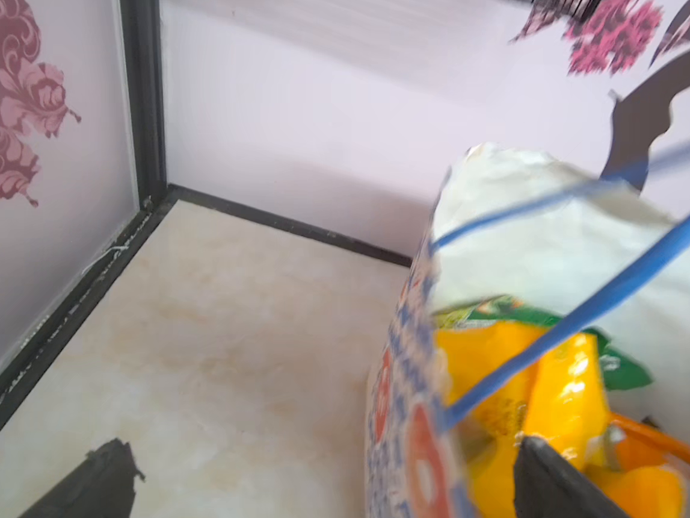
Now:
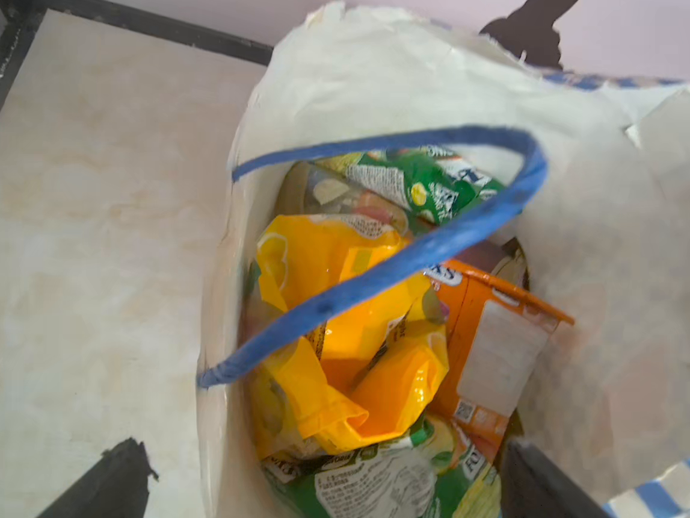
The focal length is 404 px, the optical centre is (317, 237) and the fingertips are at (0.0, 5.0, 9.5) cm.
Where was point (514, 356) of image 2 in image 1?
out of view
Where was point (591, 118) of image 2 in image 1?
out of view
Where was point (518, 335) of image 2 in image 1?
out of view
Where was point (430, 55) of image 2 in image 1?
[551, 205]
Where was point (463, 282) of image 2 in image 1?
[626, 440]
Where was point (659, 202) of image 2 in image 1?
out of view
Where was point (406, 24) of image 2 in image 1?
[539, 169]
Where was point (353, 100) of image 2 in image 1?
[470, 249]
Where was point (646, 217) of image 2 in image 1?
out of view
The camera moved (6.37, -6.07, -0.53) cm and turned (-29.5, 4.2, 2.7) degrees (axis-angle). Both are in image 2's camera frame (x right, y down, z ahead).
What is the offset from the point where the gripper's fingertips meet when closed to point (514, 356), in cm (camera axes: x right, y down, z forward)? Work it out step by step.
Match in image 1: out of view, so can't triangulate
Depth ≈ 27.5 cm
Right of the camera ≈ 13.4 cm
Down from the camera ≈ 7.6 cm
Offset = (right, down, depth) − fingertips = (13.4, 7.6, 27.5) − (0.0, 5.0, 9.5) = (13.4, 2.6, 18.0) cm
Would the fingertips close on that exact spot? no
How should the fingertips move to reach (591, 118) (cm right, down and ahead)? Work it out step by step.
Match in image 1: out of view, so can't triangulate
Depth ≈ 25.8 cm
Right of the camera ≈ 17.5 cm
Down from the camera ≈ -7.1 cm
Offset = (right, down, depth) − fingertips = (17.5, -7.1, 25.8) − (0.0, 5.0, 9.5) = (17.5, -12.1, 16.3) cm
Would the fingertips close on that exact spot? no
